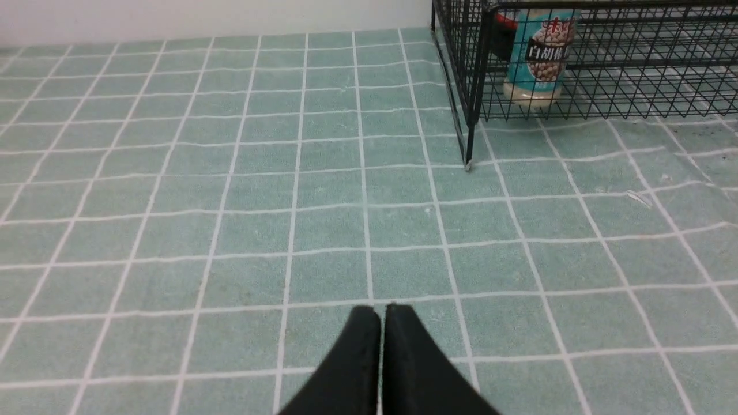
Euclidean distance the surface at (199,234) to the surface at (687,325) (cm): 28
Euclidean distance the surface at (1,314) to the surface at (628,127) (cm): 44
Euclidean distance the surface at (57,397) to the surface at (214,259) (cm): 10
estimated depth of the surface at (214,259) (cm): 31
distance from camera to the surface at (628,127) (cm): 41
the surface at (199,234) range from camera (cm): 33
